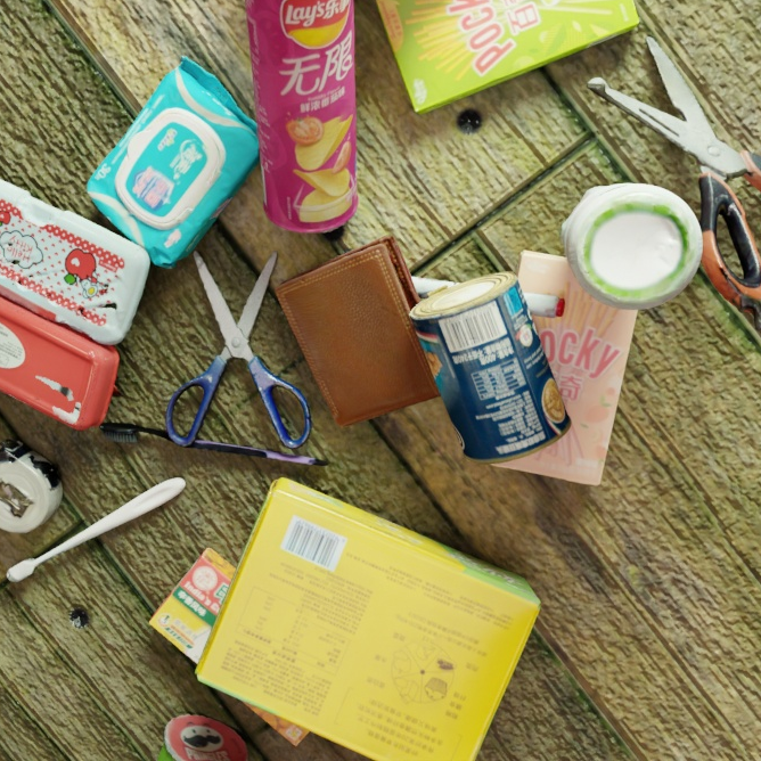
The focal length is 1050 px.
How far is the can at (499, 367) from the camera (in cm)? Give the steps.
Edges: (460, 282), (523, 456)
Real size: about 12.4 cm
Size in pixels = sqrt((523 - 460)^2 + (456 - 282)^2) = 185 px
Depth = focal length * real size / size in pixels = 1050 * 12.4 / 185 = 70.4 cm
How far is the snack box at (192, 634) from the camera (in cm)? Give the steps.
Edges: (161, 605), (308, 734)
Real size: about 15.8 cm
Size in pixels = sqrt((308 - 161)^2 + (734 - 605)^2) = 196 px
Depth = focal length * real size / size in pixels = 1050 * 15.8 / 196 = 84.6 cm
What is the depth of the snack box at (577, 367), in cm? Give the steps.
Edges: (562, 256), (519, 471)
Real size: about 15.7 cm
Size in pixels = sqrt((562 - 519)^2 + (471 - 256)^2) = 219 px
Depth = focal length * real size / size in pixels = 1050 * 15.7 / 219 = 75.3 cm
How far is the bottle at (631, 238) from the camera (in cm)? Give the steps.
Edges: (562, 244), (702, 244)
Real size: about 8.6 cm
Size in pixels = 702 - 562 = 140 px
Depth = focal length * real size / size in pixels = 1050 * 8.6 / 140 = 64.5 cm
